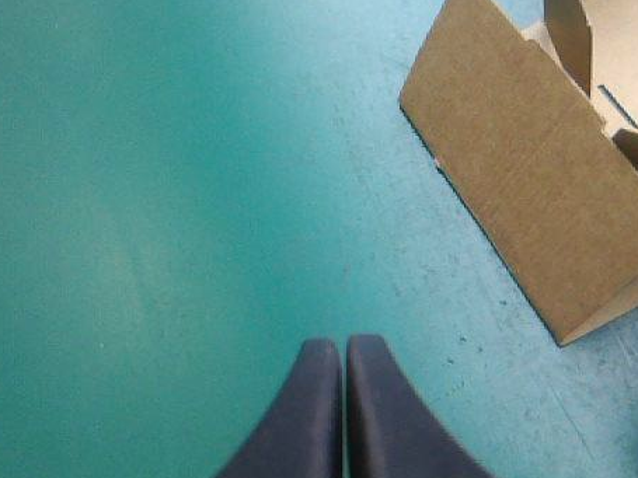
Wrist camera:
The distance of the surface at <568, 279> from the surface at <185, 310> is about nine inches.
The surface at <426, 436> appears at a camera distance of three inches.
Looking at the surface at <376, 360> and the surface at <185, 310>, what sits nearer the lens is the surface at <376, 360>.
